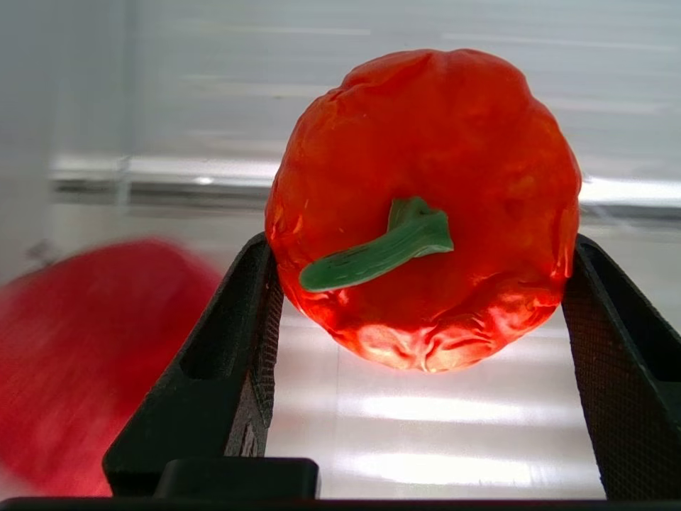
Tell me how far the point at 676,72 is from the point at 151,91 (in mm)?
223

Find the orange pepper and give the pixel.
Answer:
[423,206]

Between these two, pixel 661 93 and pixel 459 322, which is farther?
pixel 661 93

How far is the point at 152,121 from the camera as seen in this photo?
0.675 ft

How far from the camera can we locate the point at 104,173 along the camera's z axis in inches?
8.25

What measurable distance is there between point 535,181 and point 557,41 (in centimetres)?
13.3

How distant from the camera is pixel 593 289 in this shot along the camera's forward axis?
0.089 metres

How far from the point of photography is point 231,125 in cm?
20.0

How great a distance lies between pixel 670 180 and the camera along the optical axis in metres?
0.179

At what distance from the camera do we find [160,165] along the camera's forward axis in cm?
20.6

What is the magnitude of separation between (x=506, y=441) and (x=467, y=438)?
0.055ft

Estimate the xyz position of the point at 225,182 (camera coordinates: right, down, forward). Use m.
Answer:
(-0.049, -0.032, 0.202)

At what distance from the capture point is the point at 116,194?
0.209 m

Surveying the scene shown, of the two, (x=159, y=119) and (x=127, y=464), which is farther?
(x=159, y=119)

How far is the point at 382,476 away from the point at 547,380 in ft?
0.271

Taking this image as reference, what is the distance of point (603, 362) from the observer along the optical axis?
8.4 centimetres

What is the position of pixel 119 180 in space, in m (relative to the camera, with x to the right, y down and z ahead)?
(-0.096, -0.033, 0.209)
